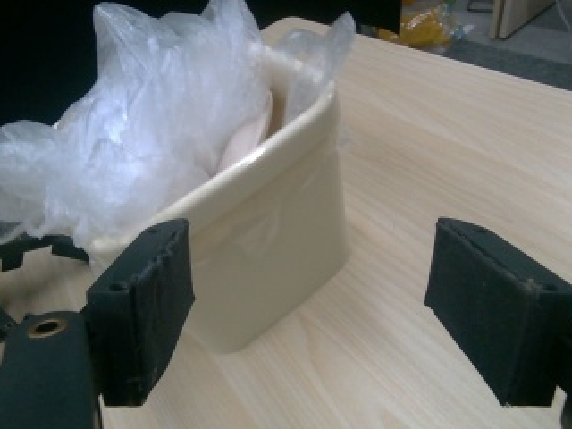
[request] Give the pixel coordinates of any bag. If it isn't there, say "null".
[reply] x=145, y=115
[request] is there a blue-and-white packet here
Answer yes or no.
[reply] no
